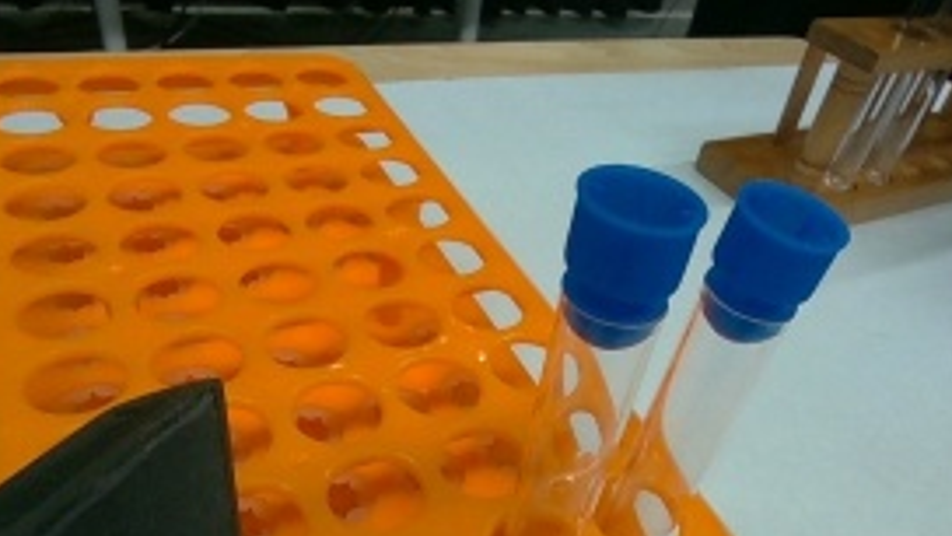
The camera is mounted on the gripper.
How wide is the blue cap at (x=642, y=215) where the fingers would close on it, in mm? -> 14
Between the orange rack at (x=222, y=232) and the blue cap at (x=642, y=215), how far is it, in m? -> 0.143
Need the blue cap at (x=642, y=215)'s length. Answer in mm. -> 23
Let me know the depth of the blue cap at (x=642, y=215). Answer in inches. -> 3.6
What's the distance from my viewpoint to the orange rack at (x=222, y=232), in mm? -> 196
